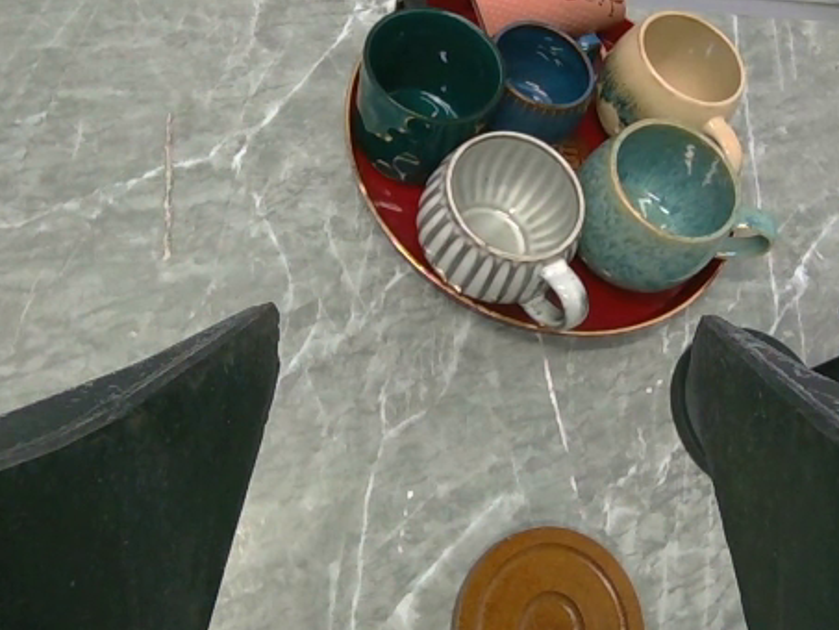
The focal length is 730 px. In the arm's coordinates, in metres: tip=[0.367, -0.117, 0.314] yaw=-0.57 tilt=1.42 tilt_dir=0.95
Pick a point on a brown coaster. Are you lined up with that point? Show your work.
Brown coaster: at (545, 608)
Spot straight below the gripper: (337, 537)
Error right in the image ≈ 0.118 m
Error up in the image ≈ -0.032 m
Image right, in the arm's axes = (cos(yaw), sin(yaw)) = (cos(-0.57), sin(-0.57)) = (0.842, -0.540)
Image up, in the arm's axes = (-sin(yaw), cos(yaw)) = (0.540, 0.842)
Move = error right × image right + error up × image up = 0.118 × (0.842, -0.540) + (-0.032) × (0.540, 0.842) = (0.082, -0.091) m
Goal = tip + move = (0.367, -0.117) + (0.082, -0.091) = (0.449, -0.208) m
Length of the move = √(0.082² + (-0.091)²) = 0.122 m
Lined up (within 0.02 m)? 0.122 ≥ 0.02, so no
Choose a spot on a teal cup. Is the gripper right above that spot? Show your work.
Teal cup: at (636, 171)
Spot straight below the gripper: (337, 537)
Error right in the image ≈ 0.165 m
Error up in the image ≈ 0.238 m
Image right, in the arm's axes = (cos(yaw), sin(yaw)) = (cos(-0.57), sin(-0.57)) = (0.842, -0.540)
Image up, in the arm's axes = (-sin(yaw), cos(yaw)) = (0.540, 0.842)
Move = error right × image right + error up × image up = 0.165 × (0.842, -0.540) + 0.238 × (0.540, 0.842) = (0.267, 0.111) m
Goal = tip + move = (0.367, -0.117) + (0.267, 0.111) = (0.634, -0.006) m
Length of the move = √(0.267² + 0.111²) = 0.289 m
Lined up (within 0.02 m)? 0.289 ≥ 0.02, so no
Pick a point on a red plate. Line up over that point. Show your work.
Red plate: at (619, 310)
Spot straight below the gripper: (337, 537)
Error right in the image ≈ 0.166 m
Error up in the image ≈ 0.152 m
Image right, in the arm's axes = (cos(yaw), sin(yaw)) = (cos(-0.57), sin(-0.57)) = (0.842, -0.540)
Image up, in the arm's axes = (-sin(yaw), cos(yaw)) = (0.540, 0.842)
Move = error right × image right + error up × image up = 0.166 × (0.842, -0.540) + 0.152 × (0.540, 0.842) = (0.222, 0.038) m
Goal = tip + move = (0.367, -0.117) + (0.222, 0.038) = (0.589, -0.079) m
Length of the move = √(0.222² + 0.038²) = 0.225 m
Already lined up (within 0.02 m)? 0.225 ≥ 0.02, so no
